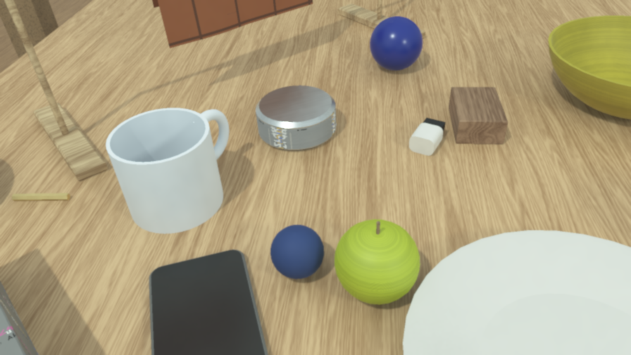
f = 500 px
How far into the scene is the can at (296, 117), counting from the camera? A rough figure will do.
=> 51 centimetres.
Give an estimate of the distance between the ball at (396, 43) and the can at (296, 117). A rough figure will do.
=> 18 centimetres.
For the log: distance between the block at (477, 115) and the surface at (214, 136)? A rough figure will do.
=> 28 centimetres.
For this image, is the surface at (510, 81) less than 40 centimetres away from the camera? Yes or no?
=> No.
Can you tell me whether the surface at (32, 344) or the ball at (396, 43) is closer to the camera?
=> The surface at (32, 344).
30 centimetres — is the block at (477, 115) closer than that to the camera? Yes or no?
=> No.
Let me know the depth of the surface at (489, 263). A rough figure will do.
=> 37 centimetres.
The surface at (585, 159) is further than the surface at (412, 304) by how much? A rough figure will do.
=> 15 centimetres.
